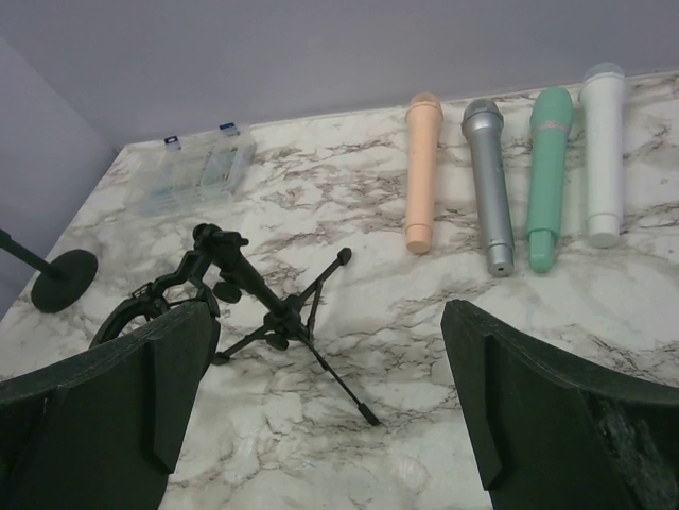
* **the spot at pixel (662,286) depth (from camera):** 0.358 m
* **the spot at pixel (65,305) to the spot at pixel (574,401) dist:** 0.699 m
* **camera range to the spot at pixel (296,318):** 0.392 m
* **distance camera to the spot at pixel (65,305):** 0.605 m
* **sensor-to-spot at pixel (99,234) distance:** 0.693 m
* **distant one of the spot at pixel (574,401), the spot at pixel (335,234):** the spot at pixel (335,234)
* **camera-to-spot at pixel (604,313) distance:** 0.361 m
